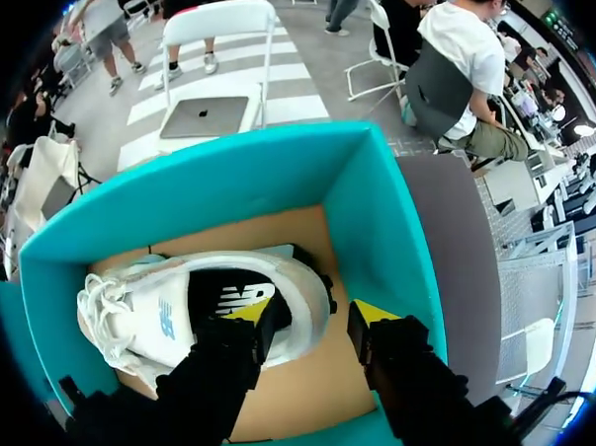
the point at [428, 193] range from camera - 0.266 meters.
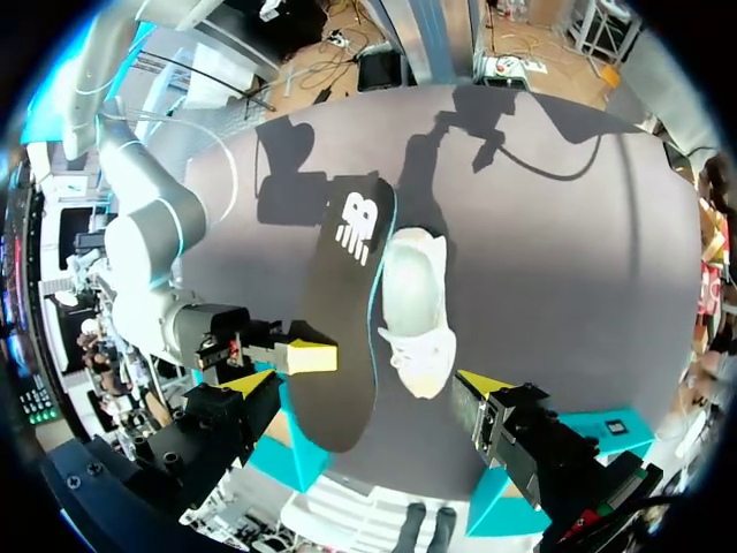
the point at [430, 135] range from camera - 0.379 meters.
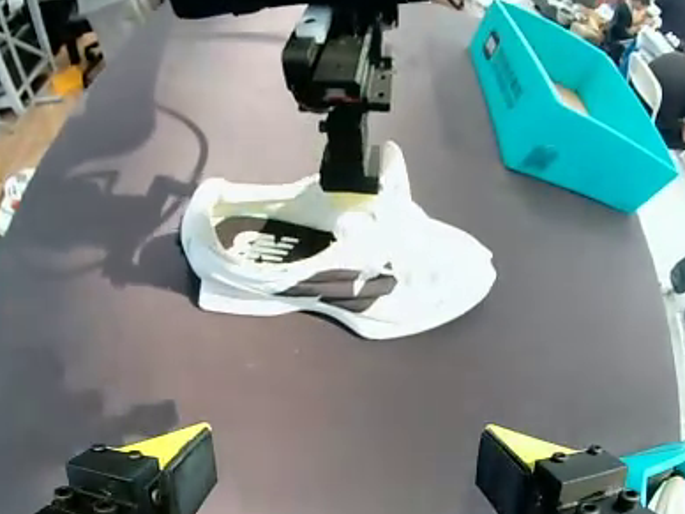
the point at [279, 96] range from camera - 0.477 meters.
